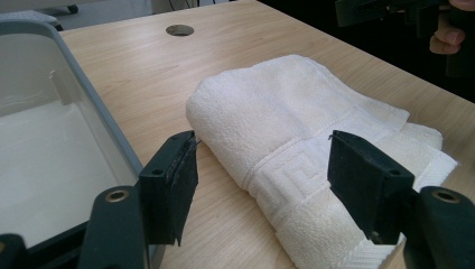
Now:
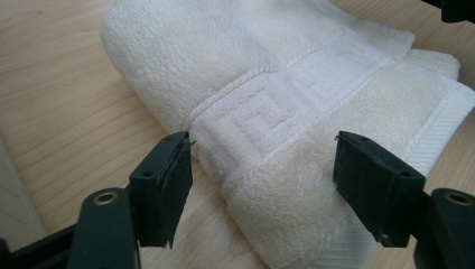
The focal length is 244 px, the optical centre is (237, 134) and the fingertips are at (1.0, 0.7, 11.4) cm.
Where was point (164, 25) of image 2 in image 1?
[235, 105]
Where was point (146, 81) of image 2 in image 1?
[221, 141]
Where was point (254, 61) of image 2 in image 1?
[295, 131]
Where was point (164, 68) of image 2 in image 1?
[236, 134]
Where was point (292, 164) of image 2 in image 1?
[325, 203]
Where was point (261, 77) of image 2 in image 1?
[300, 143]
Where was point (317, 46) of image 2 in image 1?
[336, 119]
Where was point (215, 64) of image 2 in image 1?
[271, 133]
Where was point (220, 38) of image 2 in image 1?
[272, 115]
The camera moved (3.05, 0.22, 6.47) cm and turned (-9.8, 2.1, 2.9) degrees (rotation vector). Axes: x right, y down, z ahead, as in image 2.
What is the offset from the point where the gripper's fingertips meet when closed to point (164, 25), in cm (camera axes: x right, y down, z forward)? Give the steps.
Same point in image 1: (235, 105)
Lens distortion: small
Without the rotation = (235, 105) rotated by (9.8, -2.1, -2.9) degrees = (223, 62)
Parallax in x = 223 - 164 = 59 px
Pixels from centre = 223 - 237 = -14 px
Depth = (focal length × move right - pixels from centre × move ahead) / parallax = (244 × 3.05 - (-14) × 6.47) / 59 = (744.2 - (-90.58)) / 59 = 834.78 / 59 = 14.1 cm
Right of the camera = (x - centre x) × depth / focal length = (164 - 237) × 14.1 / 244 = -4.2 cm
Down from the camera = (y - centre y) × depth / focal length = (25 - 134) × 14.1 / 244 = -6.3 cm
From the fingertips = (right, down, depth) - fingertips = (-4.2, -6.3, 14.1) - (1.0, 0.7, 11.4) = (-5.2, -7.0, 2.7) cm
Is that point where the fingertips would close? no
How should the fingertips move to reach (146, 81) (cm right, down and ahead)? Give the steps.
Same point in image 1: (221, 141)
Lens distortion: small
Without the rotation = (221, 141) rotated by (9.8, -2.1, -2.9) degrees = (211, 100)
Parallax in x = 211 - 146 = 65 px
Pixels from centre = 211 - 237 = -26 px
Depth = (focal length × move right - pixels from centre × move ahead) / parallax = (244 × 3.05 - (-26) × 6.47) / 65 = (744.2 - (-168.22)) / 65 = 912.42 / 65 = 14.0 cm
Right of the camera = (x - centre x) × depth / focal length = (146 - 237) × 14.0 / 244 = -5.2 cm
Down from the camera = (y - centre y) × depth / focal length = (81 - 134) × 14.0 / 244 = -3.0 cm
From the fingertips = (right, down, depth) - fingertips = (-5.2, -3.0, 14.0) - (1.0, 0.7, 11.4) = (-6.2, -3.7, 2.6) cm
Is that point where the fingertips would close? no
